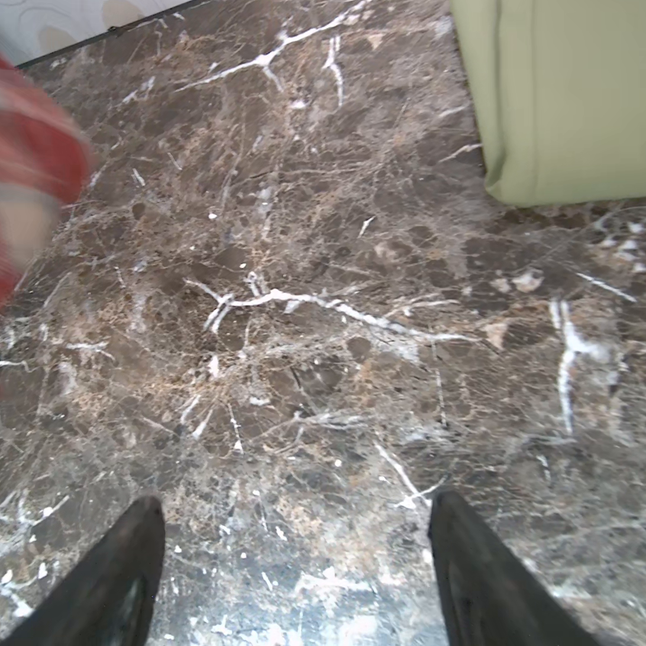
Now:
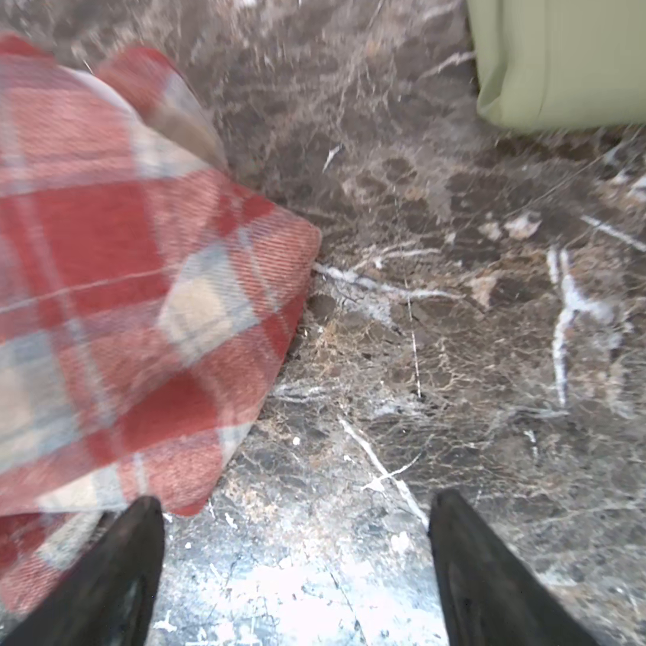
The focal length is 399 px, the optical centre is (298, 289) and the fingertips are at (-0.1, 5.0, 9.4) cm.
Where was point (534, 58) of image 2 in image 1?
[525, 151]
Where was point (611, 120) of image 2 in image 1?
[596, 196]
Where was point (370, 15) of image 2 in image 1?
[396, 115]
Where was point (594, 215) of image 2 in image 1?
[588, 272]
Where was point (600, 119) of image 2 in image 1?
[586, 195]
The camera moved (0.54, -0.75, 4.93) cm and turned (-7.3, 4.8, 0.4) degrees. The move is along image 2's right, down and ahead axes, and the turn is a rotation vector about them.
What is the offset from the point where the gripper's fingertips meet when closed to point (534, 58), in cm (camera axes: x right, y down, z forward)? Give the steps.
Same point in image 1: (525, 151)
Lens distortion: small
Without the rotation = (525, 151) rotated by (7.3, -4.8, -0.4) degrees = (492, 97)
Parallax in x = 492 - 534 = -42 px
Pixels from centre = 492 - 298 = 194 px
Depth = (focal length · move right - pixels from centre · move ahead) / parallax = (399 · 0.54 - 194 · 4.93) / (-42) = (215.46 - 956.42) / (-42) = -740.96 / (-42) = 17.6 cm
Right of the camera ≈ 10.4 cm
Down from the camera ≈ -9.6 cm
Offset = (right, down, depth) - fingertips = (10.4, -9.6, 17.6) - (-0.1, 5.0, 9.4) = (10.5, -14.6, 8.2) cm
Would closing now pinch that exact spot? no
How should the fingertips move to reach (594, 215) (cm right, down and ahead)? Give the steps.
Same point in image 1: (588, 272)
Lens distortion: small
Without the rotation = (588, 272) rotated by (7.3, -4.8, -0.4) degrees = (543, 221)
Parallax in x = 543 - 594 = -51 px
Pixels from centre = 543 - 298 = 245 px
Depth = (focal length · move right - pixels from centre · move ahead) / parallax = (399 · 0.54 - 245 · 4.93) / (-51) = (215.46 - 1207.85) / (-51) = -992.39 / (-51) = 19.5 cm
Right of the camera ≈ 14.5 cm
Down from the camera ≈ -3.4 cm
Offset = (right, down, depth) - fingertips = (14.5, -3.4, 19.5) - (-0.1, 5.0, 9.4) = (14.6, -8.4, 10.1) cm
Would closing now pinch that exact spot? no
